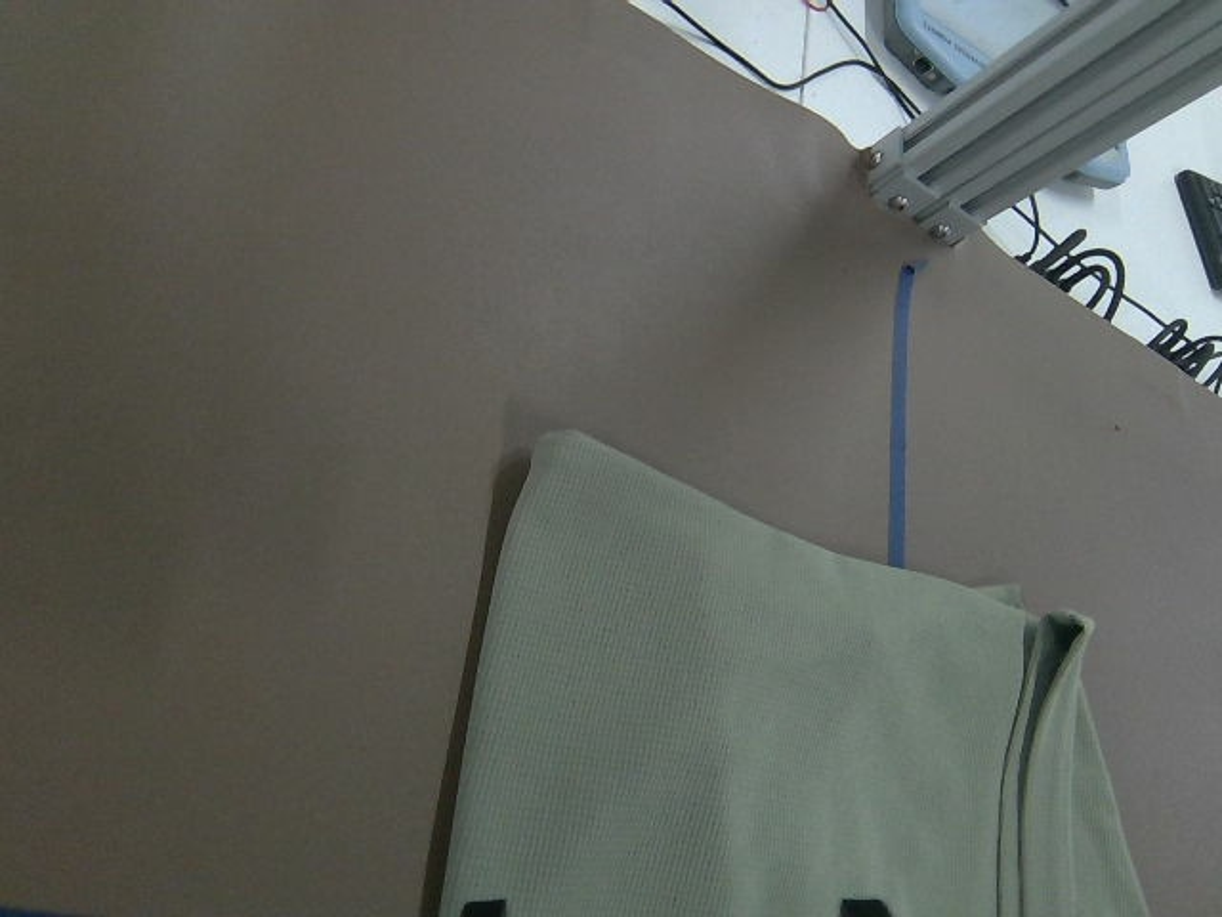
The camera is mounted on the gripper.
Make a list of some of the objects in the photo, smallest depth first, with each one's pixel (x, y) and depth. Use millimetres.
green cloth: [684, 702], 313 mm
blue tape strip: [904, 295], 455 mm
black cable: [1173, 342], 708 mm
black keyboard: [1200, 195], 953 mm

